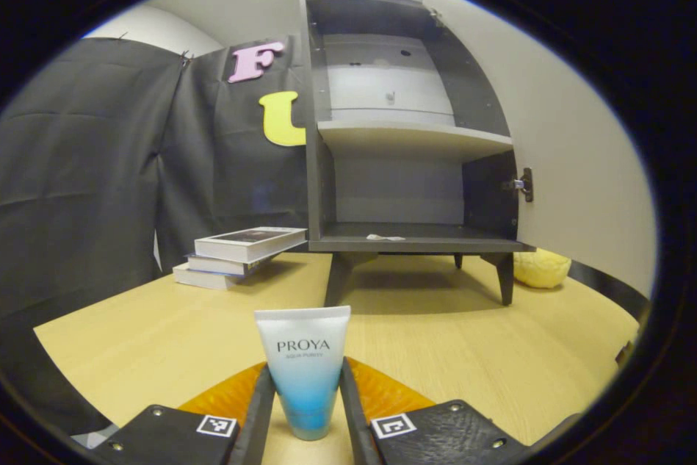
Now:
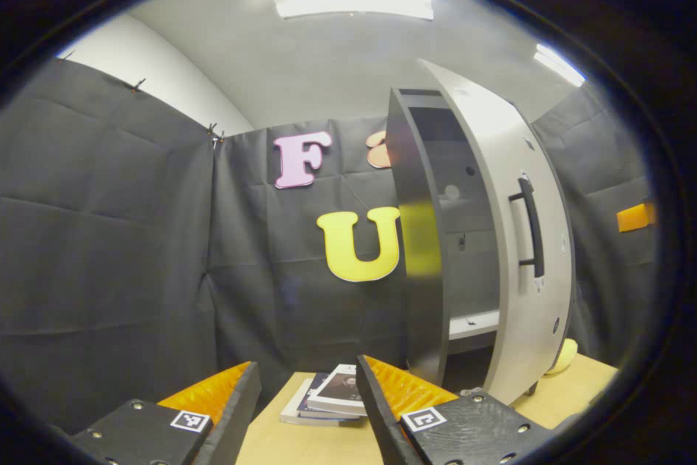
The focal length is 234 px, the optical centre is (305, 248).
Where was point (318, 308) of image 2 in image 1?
[251, 177]
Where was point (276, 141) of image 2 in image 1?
[235, 52]
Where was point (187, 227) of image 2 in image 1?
[146, 118]
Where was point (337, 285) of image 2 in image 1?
[271, 150]
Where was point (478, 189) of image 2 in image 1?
[410, 60]
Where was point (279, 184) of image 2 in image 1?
[231, 79]
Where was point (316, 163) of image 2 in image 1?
[266, 62]
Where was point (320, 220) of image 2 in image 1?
[262, 99]
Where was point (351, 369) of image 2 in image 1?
[268, 227]
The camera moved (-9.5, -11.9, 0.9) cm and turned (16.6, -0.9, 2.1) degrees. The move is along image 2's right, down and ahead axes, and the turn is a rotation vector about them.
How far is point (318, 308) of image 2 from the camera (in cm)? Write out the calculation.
In image 1: (251, 177)
Lens distortion: too large to triangulate
Depth ≈ 33.4 cm
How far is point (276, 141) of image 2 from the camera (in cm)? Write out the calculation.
In image 1: (235, 52)
Lens distortion: too large to triangulate
Depth ≈ 39.4 cm
